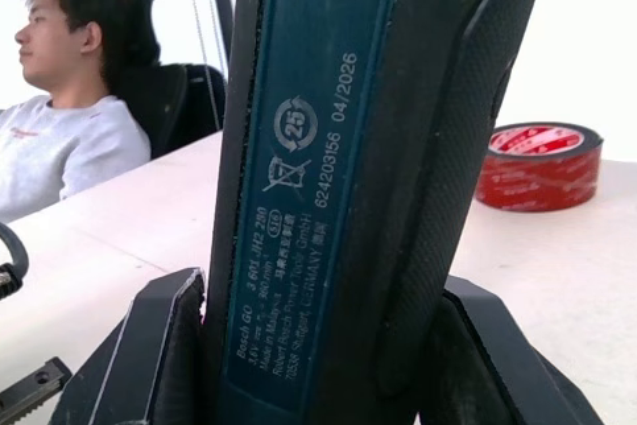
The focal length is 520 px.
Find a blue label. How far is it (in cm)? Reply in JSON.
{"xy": [326, 8], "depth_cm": 5.6}
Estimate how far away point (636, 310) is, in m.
0.316
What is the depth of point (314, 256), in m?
0.063
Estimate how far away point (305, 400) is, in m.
0.071
